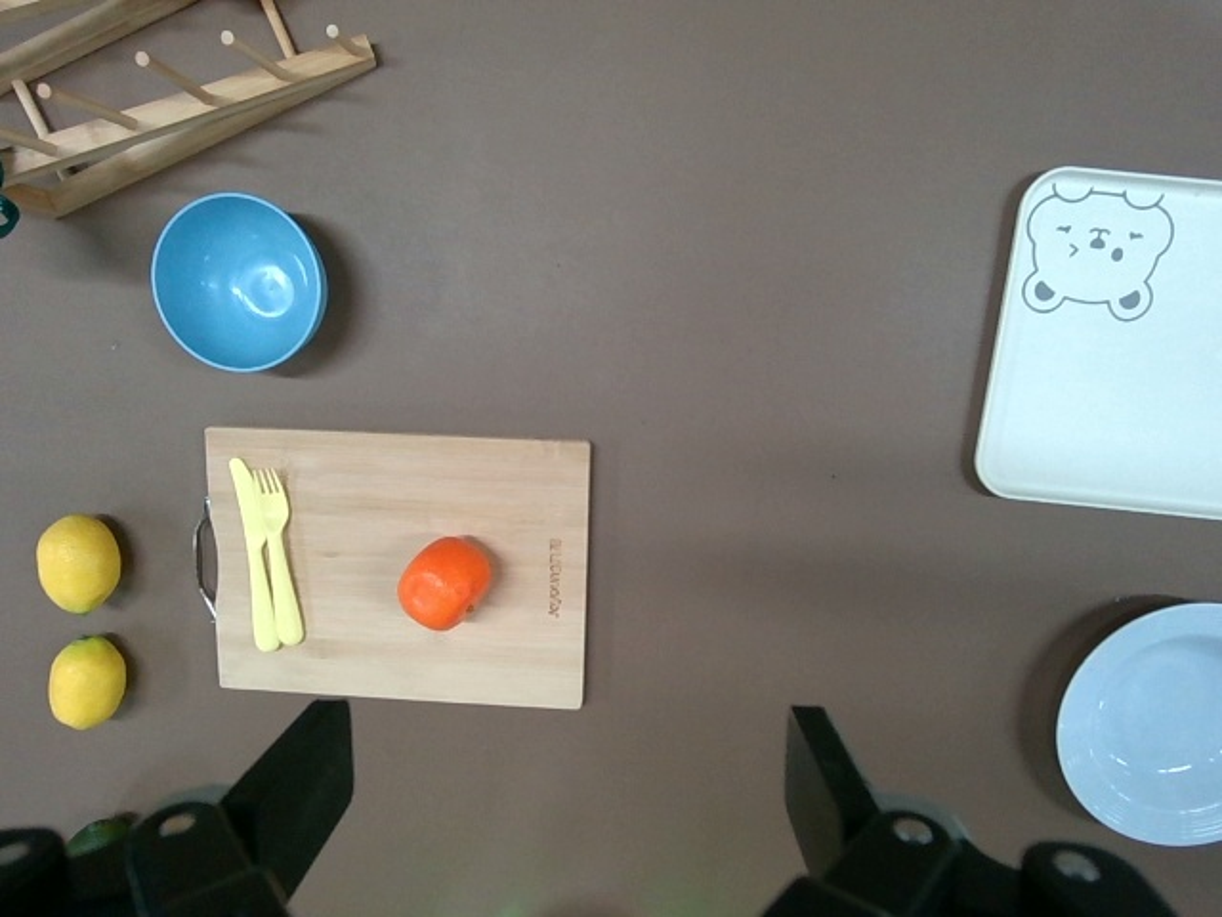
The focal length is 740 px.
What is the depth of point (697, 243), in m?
0.603
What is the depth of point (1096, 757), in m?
0.647
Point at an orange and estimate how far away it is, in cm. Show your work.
Pixel: (447, 577)
Endpoints: (413, 617), (476, 547)
Span in the image = √((476 − 413)² + (617 − 547)²) = 94 px
True span ≈ 7.2 cm
Distance = focal length × true span ÷ span in the image = 740 × 7.2 ÷ 94 = 56.7 cm
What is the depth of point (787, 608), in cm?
64.8
